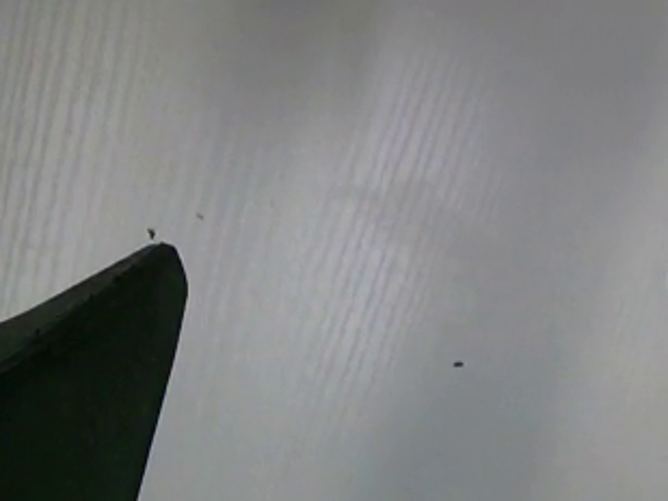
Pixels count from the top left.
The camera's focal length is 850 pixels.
Q: For this image, determine the depth of the surface at (385, 33).
A) 28.1 cm
B) 44.5 cm
A: A
Q: Who's closer to the camera, the surface at (476, 119) or the surface at (519, 476)?
A) the surface at (476, 119)
B) the surface at (519, 476)
A: A
Q: Compute the depth of the surface at (256, 165) in camera coordinates.
A) 64.1 cm
B) 29.2 cm
A: B
Q: quick check: the surface at (290, 39) or the surface at (65, 350) closer to cam?
A) the surface at (65, 350)
B) the surface at (290, 39)
A: A
